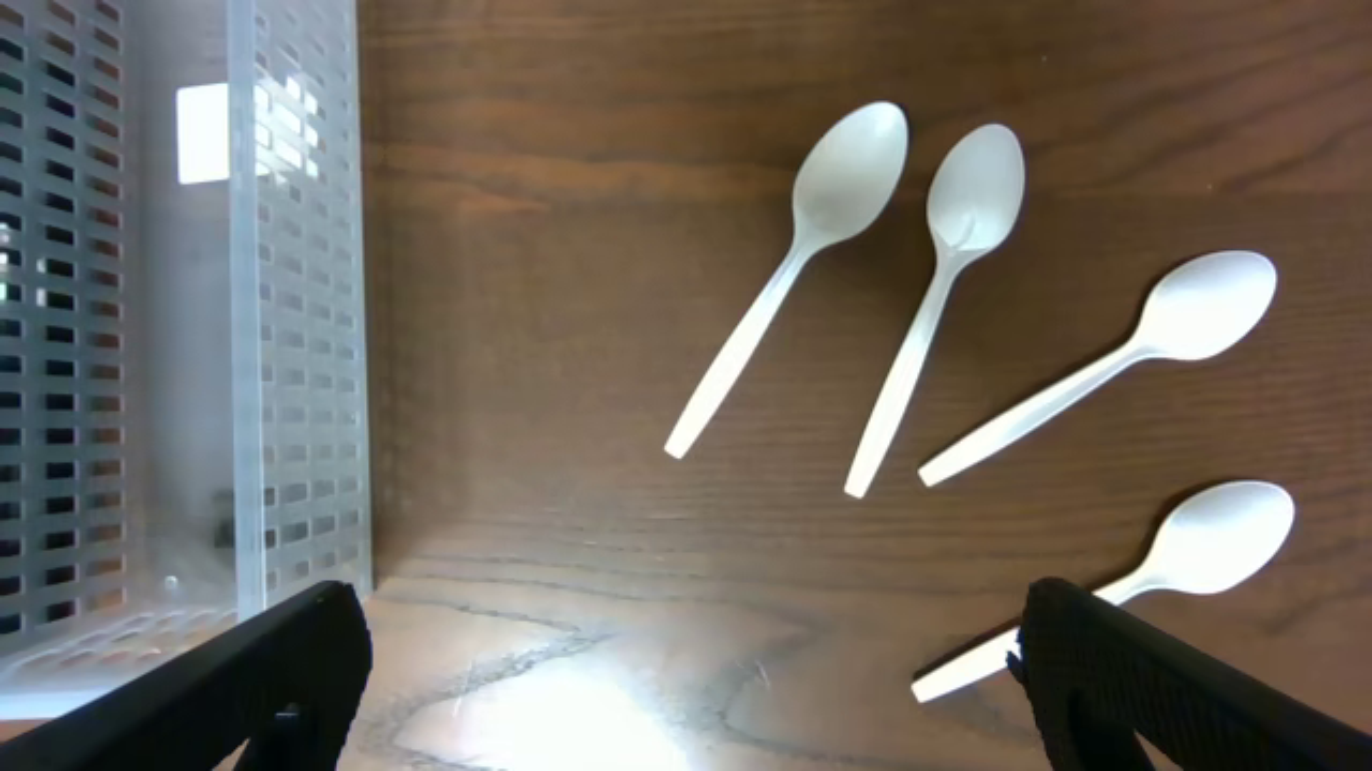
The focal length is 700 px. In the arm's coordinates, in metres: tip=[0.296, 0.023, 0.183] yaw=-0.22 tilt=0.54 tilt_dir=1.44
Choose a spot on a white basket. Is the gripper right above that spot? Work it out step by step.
White basket: pixel (183, 345)
Spot straight below the gripper: (707, 517)
Offset right in the picture ≈ -0.229 m
Offset up in the picture ≈ 0.071 m
Picture right, in the arm's axes = (cos(yaw), sin(yaw)) = (cos(-0.22), sin(-0.22)) = (0.976, -0.218)
Picture up, in the arm's axes = (-sin(yaw), cos(yaw)) = (0.218, 0.976)
Move = offset right · picture right + offset up · picture up = -0.229 · (0.976, -0.218) + 0.071 · (0.218, 0.976) = (-0.208, 0.119) m
Goal = tip + move = (0.296, 0.023) + (-0.208, 0.119) = (0.088, 0.142) m
Length of the move = √((-0.208)² + 0.119²) = 0.240 m
Lined up (within 0.02 m)? 0.240 ≥ 0.02, so no
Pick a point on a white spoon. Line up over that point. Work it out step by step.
White spoon: pixel (1223, 534)
Spot straight below the gripper: (707, 517)
Offset right in the picture ≈ 0.204 m
Offset up in the picture ≈ -0.005 m
Picture right, in the arm's axes = (cos(yaw), sin(yaw)) = (cos(-0.22), sin(-0.22)) = (0.976, -0.218)
Picture up, in the arm's axes = (-sin(yaw), cos(yaw)) = (0.218, 0.976)
Move = offset right · picture right + offset up · picture up = 0.204 · (0.976, -0.218) + (-0.005) · (0.218, 0.976) = (0.198, -0.049) m
Goal = tip + move = (0.296, 0.023) + (0.198, -0.049) = (0.494, -0.026) m
Length of the move = √(0.198² + (-0.049)²) = 0.204 m
Lined up before moving (within 0.02 m)? 0.204 ≥ 0.02, so no
